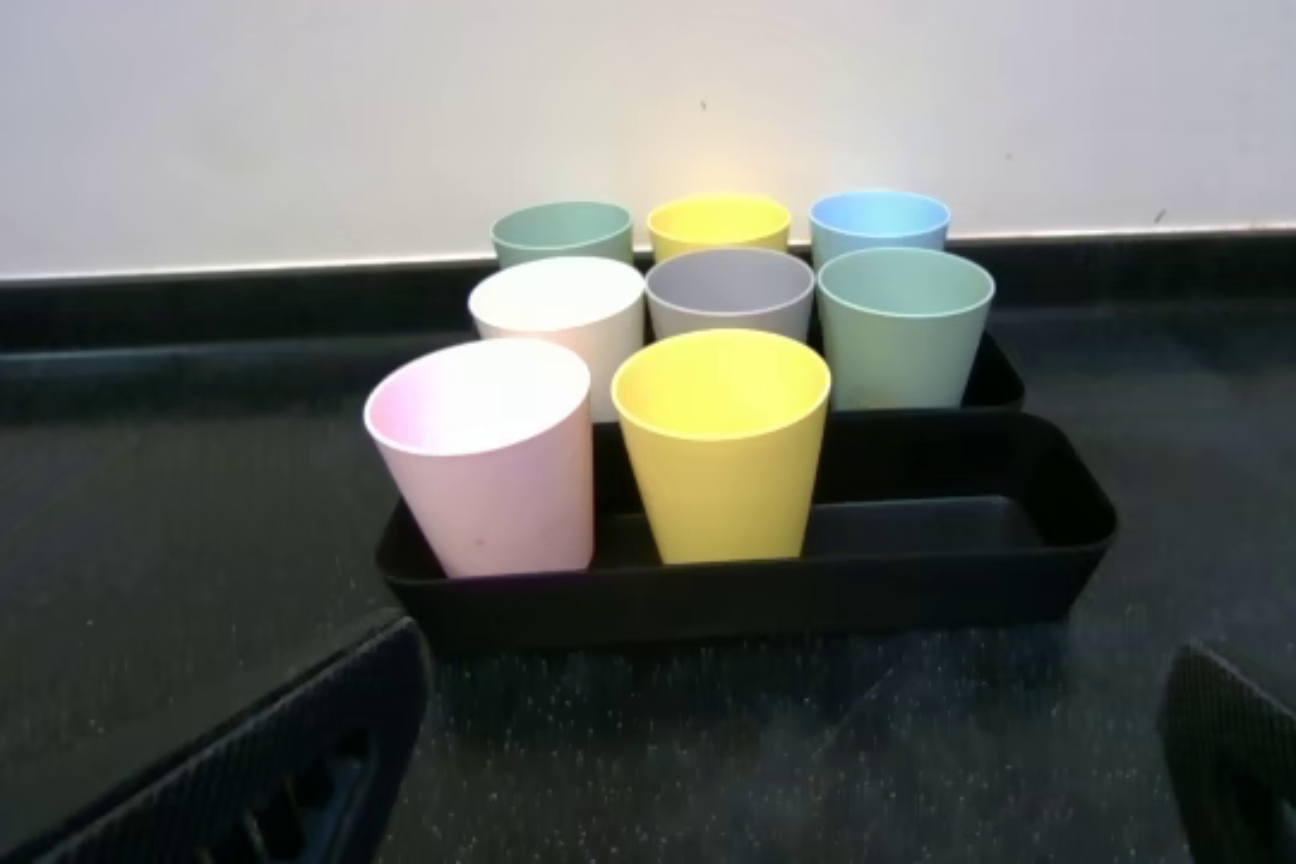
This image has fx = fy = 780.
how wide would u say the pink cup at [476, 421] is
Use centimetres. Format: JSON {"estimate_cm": 6.7}
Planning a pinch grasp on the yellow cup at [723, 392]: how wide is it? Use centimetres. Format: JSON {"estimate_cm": 6.3}
